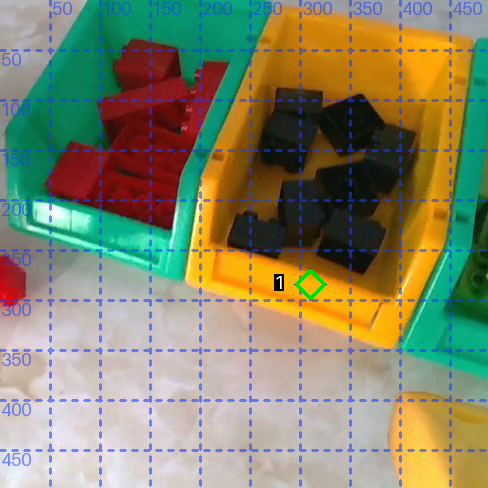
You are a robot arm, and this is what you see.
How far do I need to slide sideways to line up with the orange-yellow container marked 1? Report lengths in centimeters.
Roughly 7 cm right for the orange-yellow container marked 1.
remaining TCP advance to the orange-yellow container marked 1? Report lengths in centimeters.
15 cm forward.
